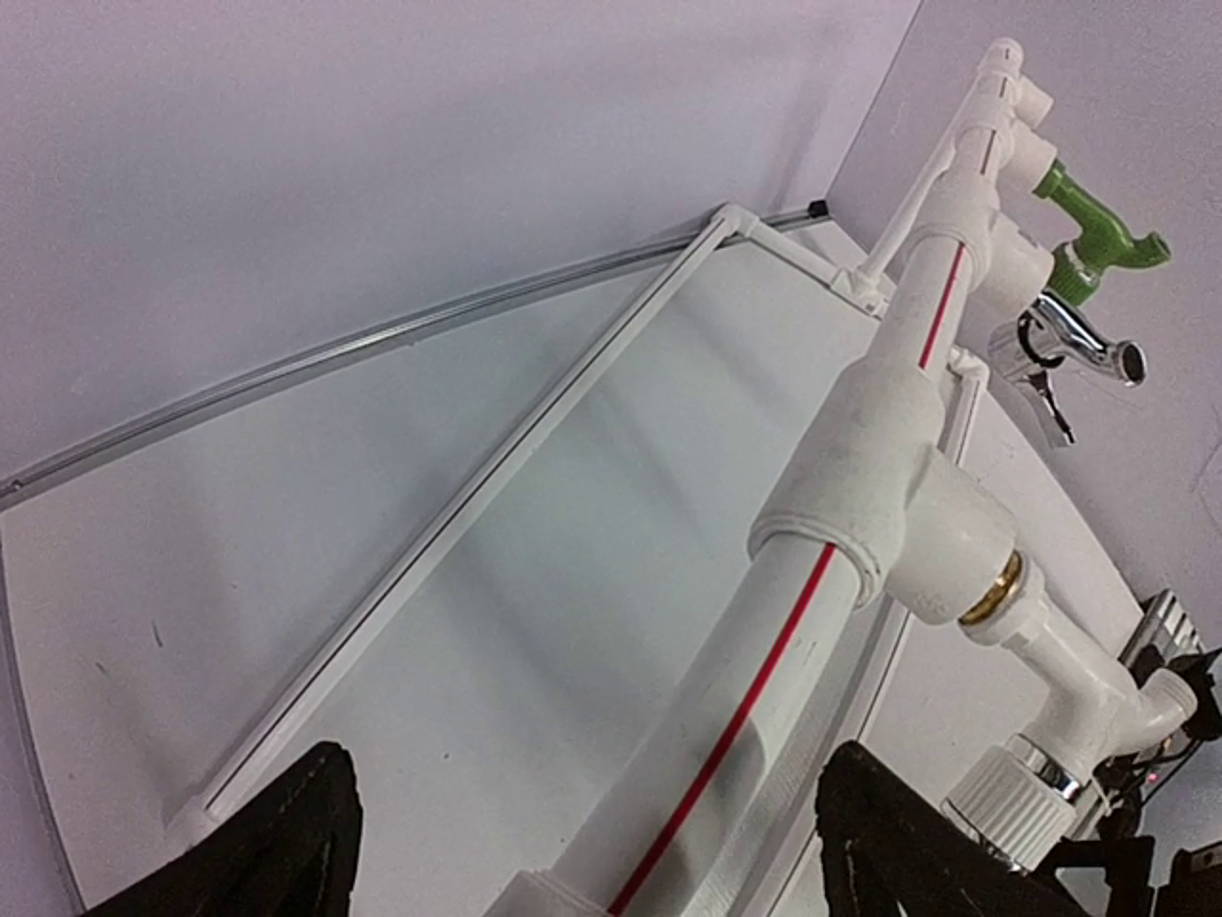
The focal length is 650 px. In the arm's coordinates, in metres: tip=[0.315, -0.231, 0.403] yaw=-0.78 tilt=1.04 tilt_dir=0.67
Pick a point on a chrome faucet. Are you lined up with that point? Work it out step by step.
Chrome faucet: pixel (1051, 333)
Spot straight below the gripper: (490, 816)
Gap right in the image ~ 0.209 m
Gap up in the image ~ 0.162 m
Image right, in the arm's axes = (cos(yaw), sin(yaw)) = (cos(-0.78), sin(-0.78)) = (0.711, -0.703)
Image up, in the arm's axes = (-sin(yaw), cos(yaw)) = (0.703, 0.711)
Move = gap right * image right + gap up * image up = 0.209 * (0.711, -0.703) + 0.162 * (0.703, 0.711) = (0.262, -0.032) m
Goal = tip + move = (0.315, -0.231) + (0.262, -0.032) = (0.577, -0.263) m
Distance to move = sqrt(0.262**2 + (-0.032)**2) = 0.264 m
Lined up (within 0.02 m)? 0.264 >= 0.02, so no
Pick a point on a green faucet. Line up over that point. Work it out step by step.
Green faucet: pixel (1104, 247)
Spot straight below the gripper: (490, 816)
Gap right in the image ~ 0.322 m
Gap up in the image ~ 0.258 m
Image right, in the arm's axes = (cos(yaw), sin(yaw)) = (cos(-0.78), sin(-0.78)) = (0.711, -0.703)
Image up, in the arm's axes = (-sin(yaw), cos(yaw)) = (0.703, 0.711)
Move = gap right * image right + gap up * image up = 0.322 * (0.711, -0.703) + 0.258 * (0.703, 0.711) = (0.410, -0.043) m
Goal = tip + move = (0.315, -0.231) + (0.410, -0.043) = (0.725, -0.274) m
Distance to move = sqrt(0.410**2 + (-0.043)**2) = 0.412 m
Lined up already (within 0.02 m)? 0.412 >= 0.02, so no
